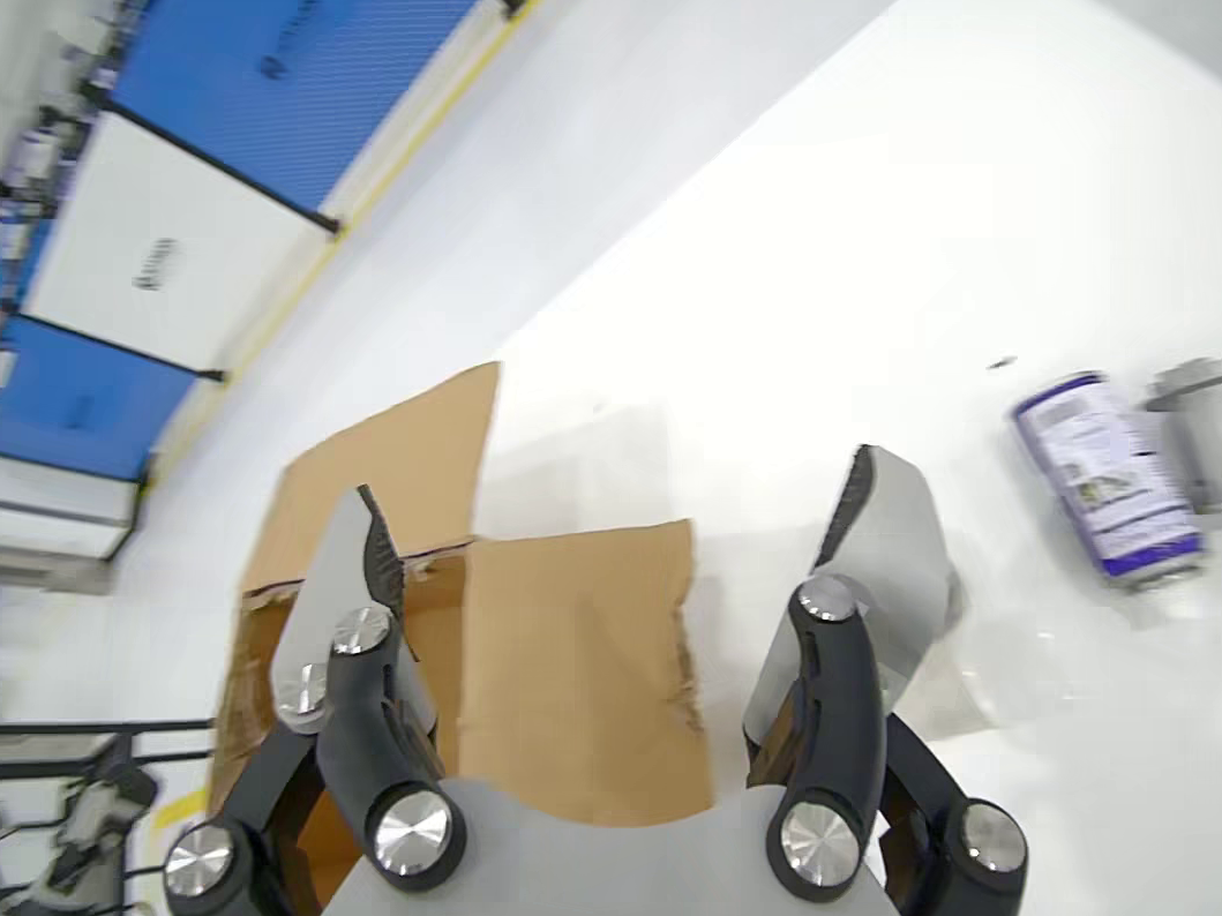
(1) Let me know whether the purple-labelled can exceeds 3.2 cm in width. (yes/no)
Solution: yes
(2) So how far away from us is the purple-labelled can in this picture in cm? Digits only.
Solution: 22.8
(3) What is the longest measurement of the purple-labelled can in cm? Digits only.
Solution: 9.5
